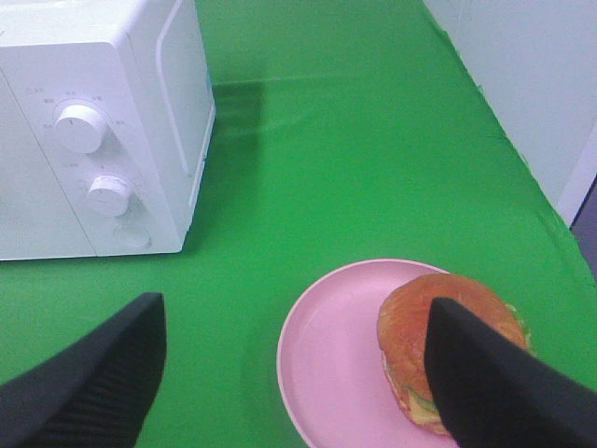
in the frame, does the pink plate at pixel (337, 394) sit left or right of the round button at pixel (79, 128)?
Answer:
Right
In the image, to move the round button to the pink plate at pixel (337, 394), is the direction down or up?
Answer:
Down
